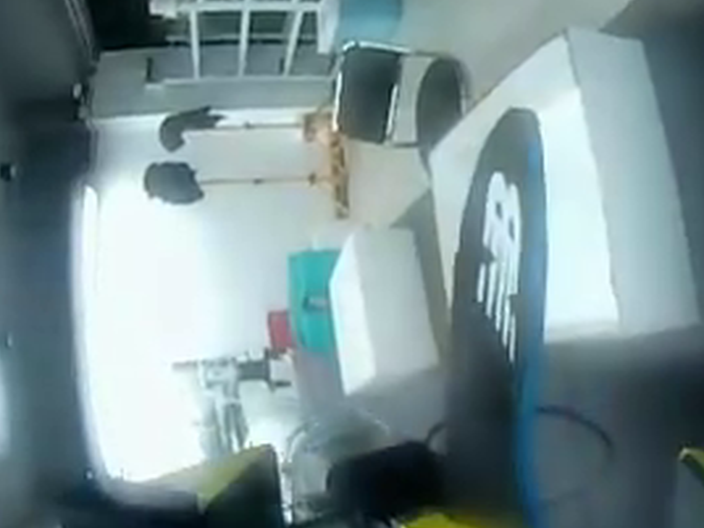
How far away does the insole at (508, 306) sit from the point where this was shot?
~0.16 metres
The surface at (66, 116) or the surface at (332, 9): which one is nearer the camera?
the surface at (332, 9)
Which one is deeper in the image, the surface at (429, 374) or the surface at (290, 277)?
the surface at (290, 277)
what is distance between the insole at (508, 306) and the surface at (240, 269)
~4.61 metres
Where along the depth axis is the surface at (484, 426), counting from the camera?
~0.18 metres
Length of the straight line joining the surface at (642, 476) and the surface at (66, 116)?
~5.39 metres
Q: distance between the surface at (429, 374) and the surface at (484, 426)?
~1.03 metres
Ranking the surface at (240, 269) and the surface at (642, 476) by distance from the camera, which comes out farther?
the surface at (240, 269)
